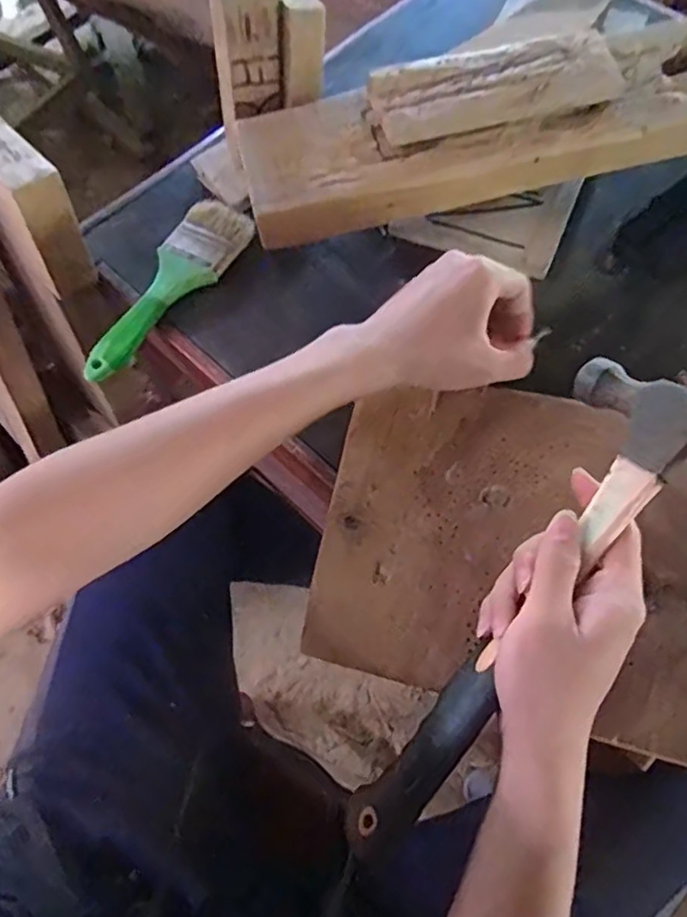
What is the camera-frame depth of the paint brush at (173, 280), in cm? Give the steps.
Opposite edges: (233, 210), (87, 381)
True size across the line of sight: about 19.3 cm
Size in pixels = sqrt((233 - 87)^2 + (381 - 210)^2) = 225 px
Focal length: about 610 px
Depth = focal length * true size / size in pixels = 610 * 19.3 / 225 = 52.3 cm
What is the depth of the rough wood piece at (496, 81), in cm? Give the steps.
Opposite edges: (371, 113), (617, 63)
True size across the line of sight: about 19.7 cm
Size in pixels = sqrt((617 - 371)^2 + (113 - 63)^2) = 251 px
Depth = focal length * true size / size in pixels = 610 * 19.7 / 251 = 47.9 cm
